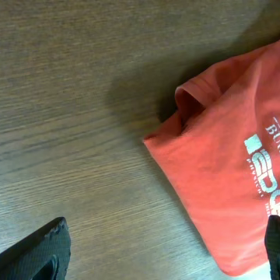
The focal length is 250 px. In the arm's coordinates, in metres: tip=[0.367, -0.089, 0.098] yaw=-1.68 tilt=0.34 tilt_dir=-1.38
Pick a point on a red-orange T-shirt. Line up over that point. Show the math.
Red-orange T-shirt: at (232, 194)
Where the gripper would land: (122, 136)
Gap right in the picture: about 0.083 m
Gap up in the picture: about -0.049 m
Picture right, in the arm's axes = (cos(yaw), sin(yaw)) = (cos(-1.68), sin(-1.68)) = (-0.109, -0.994)
Picture up, in the arm's axes = (-sin(yaw), cos(yaw)) = (0.994, -0.109)
Move = gap right * picture right + gap up * picture up = 0.083 * (-0.109, -0.994) + (-0.049) * (0.994, -0.109) = (-0.058, -0.077) m
New position = tip + move = (0.367, -0.089) + (-0.058, -0.077) = (0.309, -0.166) m
Distance to move = sqrt((-0.058)^2 + (-0.077)^2) = 0.096 m
Lined up before moving (within 0.02 m)? 0.096 >= 0.02, so no
